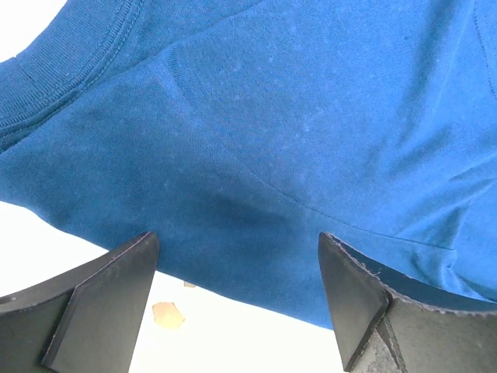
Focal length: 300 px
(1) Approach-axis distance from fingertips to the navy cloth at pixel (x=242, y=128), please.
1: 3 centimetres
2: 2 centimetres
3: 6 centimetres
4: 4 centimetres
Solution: 4: 4 centimetres
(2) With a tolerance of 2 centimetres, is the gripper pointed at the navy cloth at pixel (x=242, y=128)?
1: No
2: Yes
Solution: 1: No
